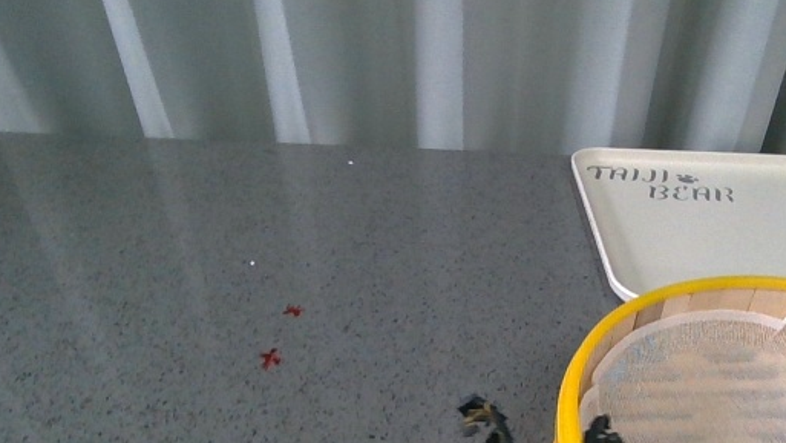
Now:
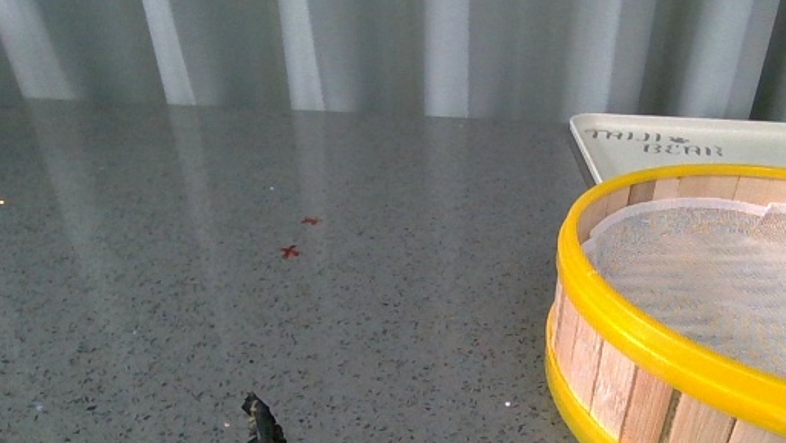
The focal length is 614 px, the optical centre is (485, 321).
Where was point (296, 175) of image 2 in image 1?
[279, 241]
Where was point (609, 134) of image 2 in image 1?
[612, 172]
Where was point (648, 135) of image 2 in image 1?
[655, 173]
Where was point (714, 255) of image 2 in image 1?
[727, 381]
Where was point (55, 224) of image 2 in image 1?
[20, 321]
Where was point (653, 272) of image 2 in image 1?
[660, 412]
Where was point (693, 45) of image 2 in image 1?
[703, 71]
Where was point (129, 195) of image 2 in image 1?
[100, 275]
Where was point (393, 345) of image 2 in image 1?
out of view
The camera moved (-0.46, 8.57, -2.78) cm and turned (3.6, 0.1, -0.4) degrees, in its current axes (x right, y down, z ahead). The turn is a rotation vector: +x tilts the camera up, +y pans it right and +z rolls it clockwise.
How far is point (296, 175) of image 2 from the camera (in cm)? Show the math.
Same point in image 1: (279, 241)
Lens distortion: small
Corrected for the turn = (279, 241) rotated by (-3.6, -0.1, 0.4) degrees = (280, 279)
Parallax in y = 279 - 175 = 104 px
Pixels from centre = 279 - 321 = -42 px
Depth = (focal length · move down - pixels from centre · move ahead) / parallax = (614 · 8.57 - (-42) · (-2.78)) / 104 = (5261.98 - 116.76) / 104 = 5145.22 / 104 = 49.5 cm
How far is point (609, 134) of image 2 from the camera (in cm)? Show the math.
Same point in image 1: (612, 172)
Lens distortion: small
Corrected for the turn = (612, 172) rotated by (-3.6, -0.1, 0.4) degrees = (610, 213)
Parallax in y = 213 - 134 = 79 px
Pixels from centre = 213 - 321 = -108 px
Depth = (focal length · move down - pixels from centre · move ahead) / parallax = (614 · 8.57 - (-108) · (-2.78)) / 79 = (5261.98 - 300.24) / 79 = 4961.74 / 79 = 62.8 cm
